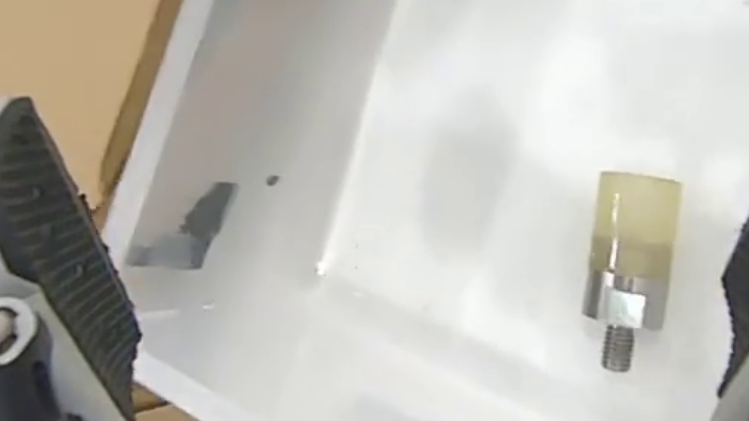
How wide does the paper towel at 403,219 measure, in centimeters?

I don't see a paper towel.

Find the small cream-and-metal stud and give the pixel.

630,260

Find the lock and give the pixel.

I don't see any lock in this image.

